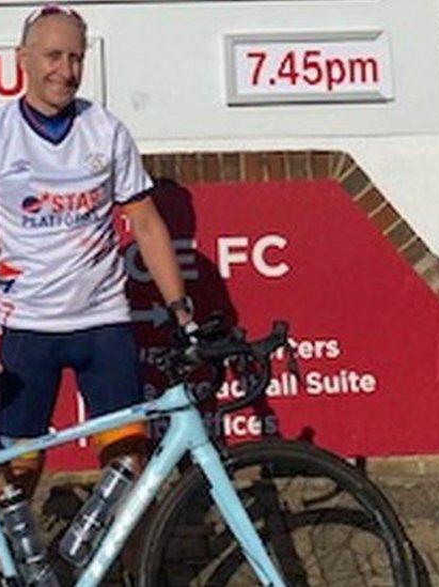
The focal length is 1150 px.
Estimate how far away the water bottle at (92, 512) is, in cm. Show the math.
Endpoints: (130, 457), (69, 565)
Physical size ≈ 35.2 cm
Size in pixels = sqrt((130 - 69)^2 + (565 - 457)^2) = 124 px
Depth = focal length * physical size / size in pixels = 1150 * 35.2 / 124 = 326.5 cm
